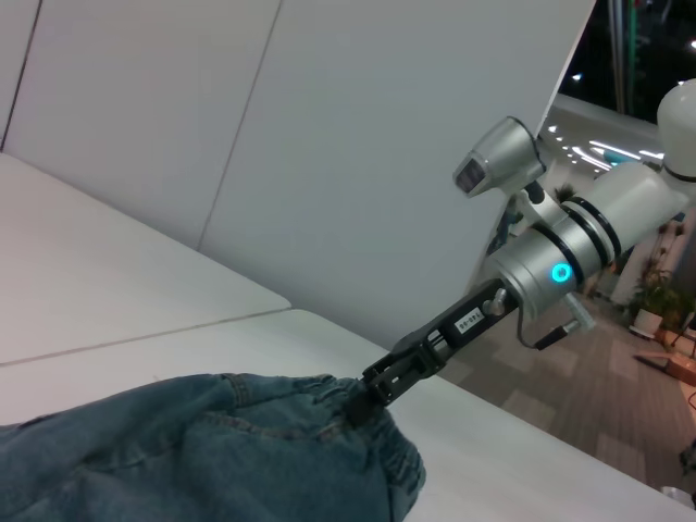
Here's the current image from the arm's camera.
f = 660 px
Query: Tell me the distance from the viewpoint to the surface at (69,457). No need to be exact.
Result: Around 38 centimeters
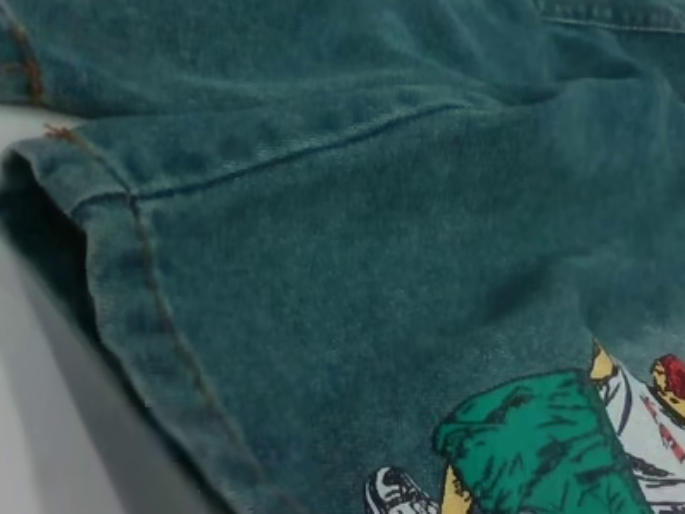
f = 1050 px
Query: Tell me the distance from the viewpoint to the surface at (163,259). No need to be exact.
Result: Around 22 centimeters
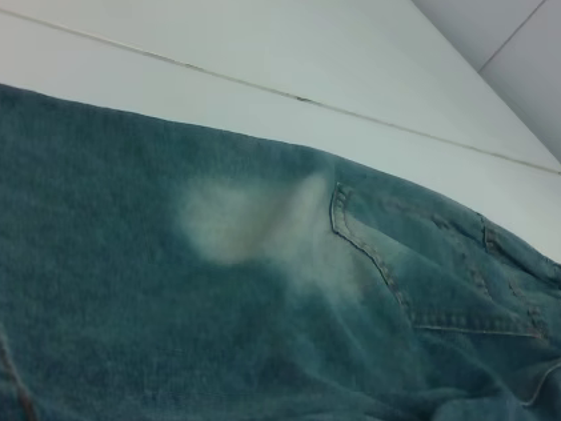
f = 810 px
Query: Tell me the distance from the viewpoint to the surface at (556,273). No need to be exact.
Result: Around 60 centimeters
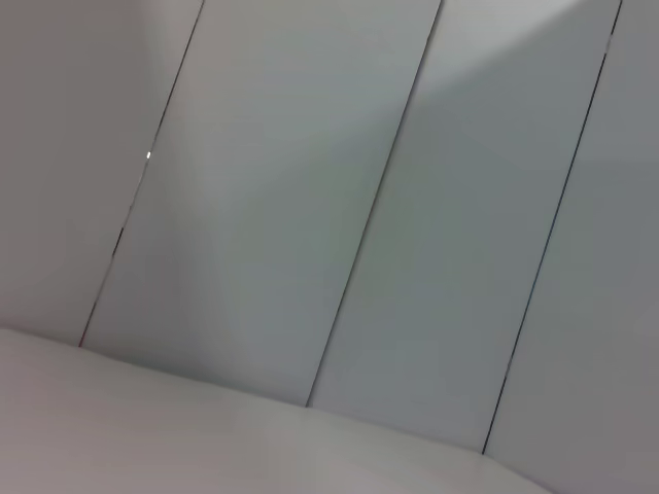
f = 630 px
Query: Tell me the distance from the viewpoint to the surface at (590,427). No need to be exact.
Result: Around 105 centimeters
